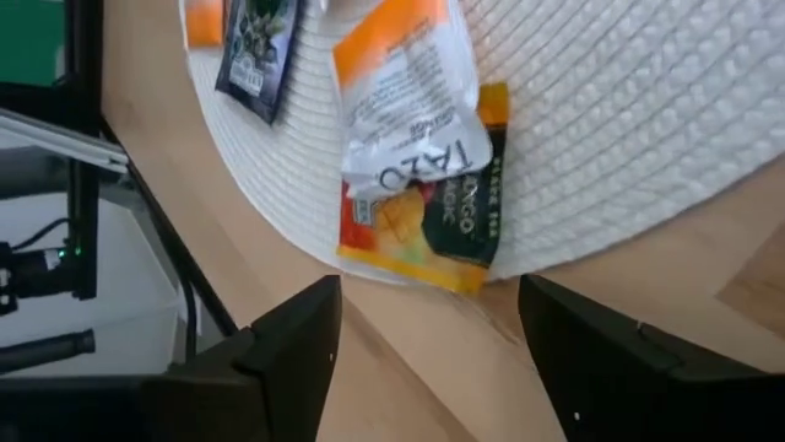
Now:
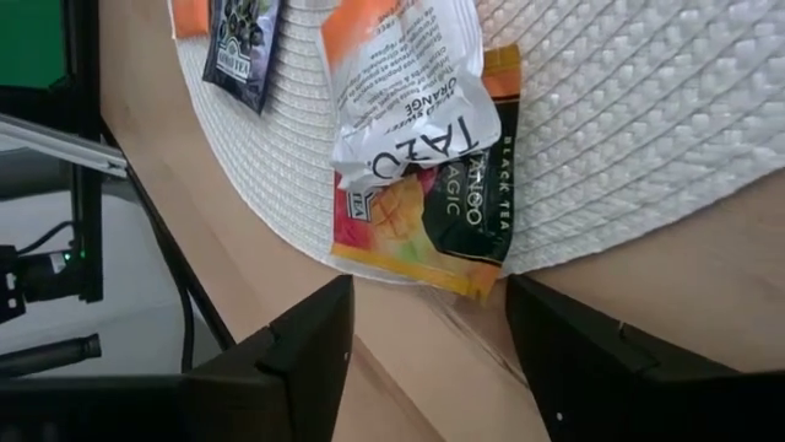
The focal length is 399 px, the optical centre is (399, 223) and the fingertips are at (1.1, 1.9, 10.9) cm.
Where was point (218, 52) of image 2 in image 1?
[232, 64]
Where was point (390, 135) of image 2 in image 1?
[396, 152]
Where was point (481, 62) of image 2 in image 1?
[476, 95]
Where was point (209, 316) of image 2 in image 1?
[211, 305]
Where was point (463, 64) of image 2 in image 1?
[460, 96]
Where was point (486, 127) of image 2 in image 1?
[479, 150]
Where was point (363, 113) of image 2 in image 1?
[371, 131]
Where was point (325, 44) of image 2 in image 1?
[337, 67]
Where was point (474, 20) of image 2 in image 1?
[470, 59]
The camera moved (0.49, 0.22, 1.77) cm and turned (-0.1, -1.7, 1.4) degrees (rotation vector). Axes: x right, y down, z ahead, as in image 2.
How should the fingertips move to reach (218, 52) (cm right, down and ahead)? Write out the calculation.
In image 1: (232, 64)
Lens distortion: small
Corrected for the turn = (232, 64) rotated by (0.1, 1.7, -1.4) degrees = (242, 69)
Shift in x = 242 − 218 = 24 px
Pixels from centre = 242 − 399 = -157 px
Depth = (focal length × move right − pixels from centre × move ahead) ÷ shift = (399 × 0.49 − (-157) × 1.77) ÷ 24 = (195.51 − (-277.89)) ÷ 24 = 473.4 ÷ 24 = 19.7 cm
Right of the camera ≈ -9.1 cm
Down from the camera ≈ -8.6 cm
Offset = (right, down, depth) − fingertips = (-9.1, -8.6, 19.7) − (1.1, 1.9, 10.9) = (-10.2, -10.5, 8.8) cm
Between the fingers? no
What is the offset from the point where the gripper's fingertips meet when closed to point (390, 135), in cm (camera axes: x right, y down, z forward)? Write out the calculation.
In image 1: (396, 152)
Lens distortion: small
Corrected for the turn = (396, 152) rotated by (0.1, 1.7, -1.4) degrees = (406, 151)
Shift in x = 406 − 390 = 16 px
Pixels from centre = 406 − 399 = 7 px
Depth = (focal length × move right − pixels from centre × move ahead) ÷ shift = (399 × 0.49 − 7 × 1.77) ÷ 16 = (195.51 − 12.39) ÷ 16 = 183.12 ÷ 16 = 11.4 cm
Right of the camera = (x − centre x) × depth ÷ focal length = (390 − 399) × 11.4 ÷ 399 = -0.3 cm
Down from the camera = (y − centre y) × depth ÷ focal length = (135 − 223) × 11.4 ÷ 399 = -2.5 cm
Offset = (right, down, depth) − fingertips = (-0.3, -2.5, 11.4) − (1.1, 1.9, 10.9) = (-1.4, -4.4, 0.5) cm
Between the fingers? no
